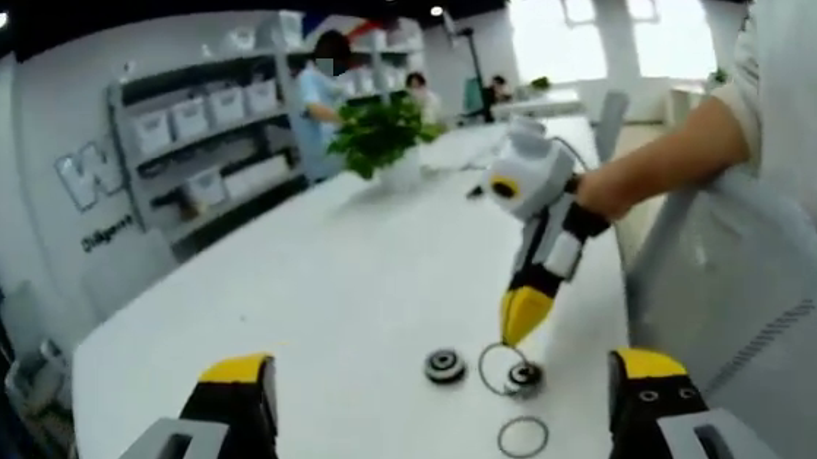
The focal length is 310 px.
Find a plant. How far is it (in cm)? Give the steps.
Location: (376, 135)
Endpoints: (339, 153), (416, 105)
Size in the image = √((416 - 339)² + (153 - 105)²) = 91 px
True size ≈ 27.2 cm
Depth = focal length · true size / size in the image = 310 · 27.2 / 91 = 92.7 cm
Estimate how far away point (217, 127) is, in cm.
170.3
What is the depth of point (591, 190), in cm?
26.1
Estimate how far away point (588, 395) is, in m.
0.233
